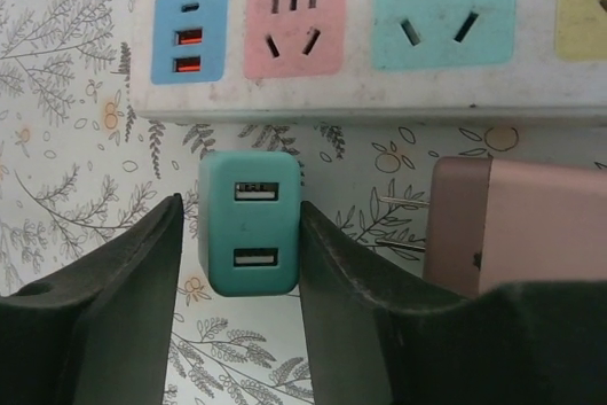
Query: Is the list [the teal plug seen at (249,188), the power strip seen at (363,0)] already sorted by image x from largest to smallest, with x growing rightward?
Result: no
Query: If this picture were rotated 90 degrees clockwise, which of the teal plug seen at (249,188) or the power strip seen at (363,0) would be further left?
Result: the teal plug
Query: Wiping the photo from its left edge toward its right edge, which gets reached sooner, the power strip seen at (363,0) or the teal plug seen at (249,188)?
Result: the teal plug
